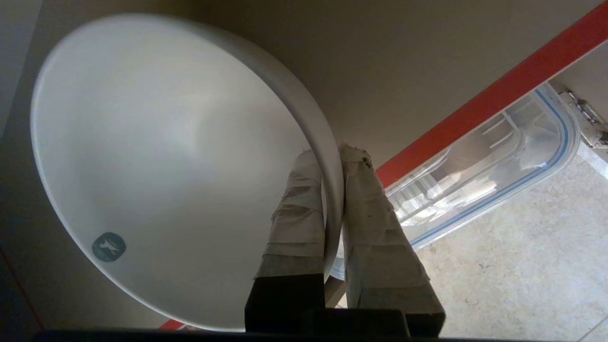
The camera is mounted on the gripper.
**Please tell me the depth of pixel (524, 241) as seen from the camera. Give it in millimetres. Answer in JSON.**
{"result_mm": 526}

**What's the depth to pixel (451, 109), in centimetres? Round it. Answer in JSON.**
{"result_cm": 12}

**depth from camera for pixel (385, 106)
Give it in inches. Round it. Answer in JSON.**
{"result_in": 5}

